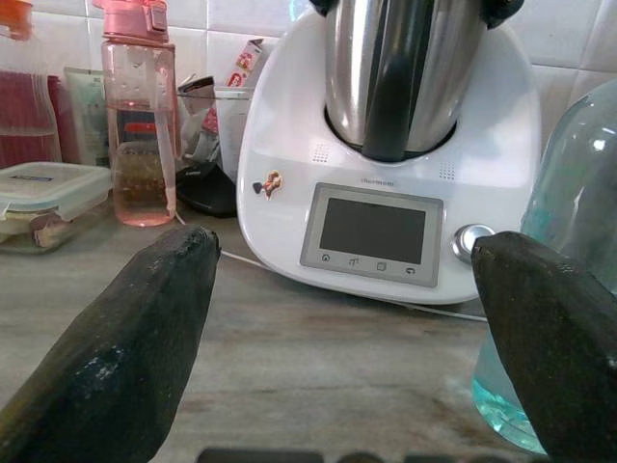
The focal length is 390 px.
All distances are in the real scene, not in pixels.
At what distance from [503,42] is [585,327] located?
1.443ft

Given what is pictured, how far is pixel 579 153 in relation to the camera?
18.2 cm

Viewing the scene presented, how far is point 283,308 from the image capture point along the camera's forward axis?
336mm

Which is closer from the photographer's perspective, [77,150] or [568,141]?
[568,141]

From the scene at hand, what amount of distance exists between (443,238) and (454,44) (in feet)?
0.572

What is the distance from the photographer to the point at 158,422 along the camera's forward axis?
6.9cm

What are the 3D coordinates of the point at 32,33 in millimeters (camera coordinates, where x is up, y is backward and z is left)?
(236, -482, 339)

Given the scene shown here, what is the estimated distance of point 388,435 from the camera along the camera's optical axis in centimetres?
22.1

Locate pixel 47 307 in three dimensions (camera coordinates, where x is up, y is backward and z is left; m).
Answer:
(-0.064, -0.304, 0.203)

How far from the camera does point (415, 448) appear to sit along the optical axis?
216mm

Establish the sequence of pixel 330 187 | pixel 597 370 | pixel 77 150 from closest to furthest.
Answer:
pixel 597 370, pixel 330 187, pixel 77 150

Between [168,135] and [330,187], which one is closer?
[330,187]

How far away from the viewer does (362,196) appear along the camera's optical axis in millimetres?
366

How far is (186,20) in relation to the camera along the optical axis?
1.931 ft

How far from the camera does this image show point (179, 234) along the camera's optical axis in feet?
0.289

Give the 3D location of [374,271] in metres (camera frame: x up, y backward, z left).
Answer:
(-0.040, -0.338, -0.058)

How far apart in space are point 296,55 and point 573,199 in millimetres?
338

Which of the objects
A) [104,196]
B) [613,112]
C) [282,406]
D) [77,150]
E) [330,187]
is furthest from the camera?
[77,150]

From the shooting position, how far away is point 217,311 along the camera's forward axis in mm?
323

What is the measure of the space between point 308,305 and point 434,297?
10.7 cm

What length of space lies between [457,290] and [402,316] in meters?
0.051

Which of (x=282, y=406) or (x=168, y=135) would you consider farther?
(x=168, y=135)

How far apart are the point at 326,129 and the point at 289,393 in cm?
26.0
